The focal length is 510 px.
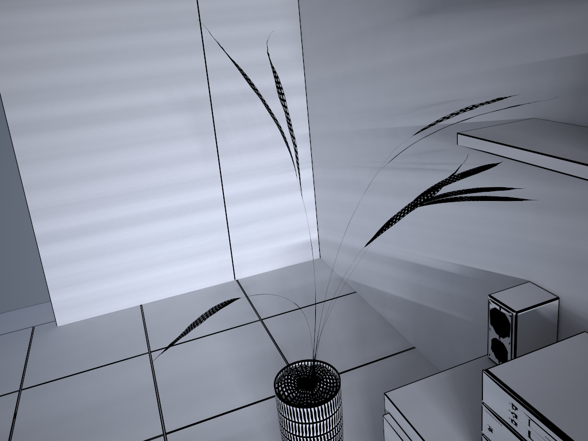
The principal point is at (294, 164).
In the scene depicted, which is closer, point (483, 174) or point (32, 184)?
point (483, 174)

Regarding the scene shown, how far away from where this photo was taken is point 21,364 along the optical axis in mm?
2604

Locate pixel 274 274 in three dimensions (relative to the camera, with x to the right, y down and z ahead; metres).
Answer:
(-0.13, 0.72, 3.30)

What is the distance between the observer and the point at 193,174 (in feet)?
9.92

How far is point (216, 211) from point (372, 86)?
1.31 meters

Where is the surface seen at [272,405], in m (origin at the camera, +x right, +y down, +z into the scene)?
(-0.09, 1.03, 2.16)

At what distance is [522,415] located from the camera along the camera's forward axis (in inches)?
42.9

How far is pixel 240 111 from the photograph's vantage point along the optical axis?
3.05 m

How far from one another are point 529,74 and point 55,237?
2.51 m

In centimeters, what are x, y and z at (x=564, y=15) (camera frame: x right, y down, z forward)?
(72, -40, 136)

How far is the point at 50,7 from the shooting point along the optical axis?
2.57 metres

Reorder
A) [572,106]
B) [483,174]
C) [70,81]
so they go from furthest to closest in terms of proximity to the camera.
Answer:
[70,81] > [483,174] > [572,106]

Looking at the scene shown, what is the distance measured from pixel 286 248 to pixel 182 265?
680mm

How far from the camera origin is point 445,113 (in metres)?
1.90

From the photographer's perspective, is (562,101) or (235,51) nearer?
(562,101)

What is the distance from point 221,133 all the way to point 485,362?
1.94 meters

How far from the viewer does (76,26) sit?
2.63 meters

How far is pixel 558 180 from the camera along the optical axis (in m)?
1.47

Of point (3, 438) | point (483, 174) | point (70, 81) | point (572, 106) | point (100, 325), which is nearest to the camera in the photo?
point (572, 106)

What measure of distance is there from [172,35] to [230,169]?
85 centimetres

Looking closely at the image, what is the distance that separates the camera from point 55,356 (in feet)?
8.70

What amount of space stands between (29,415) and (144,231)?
108 cm
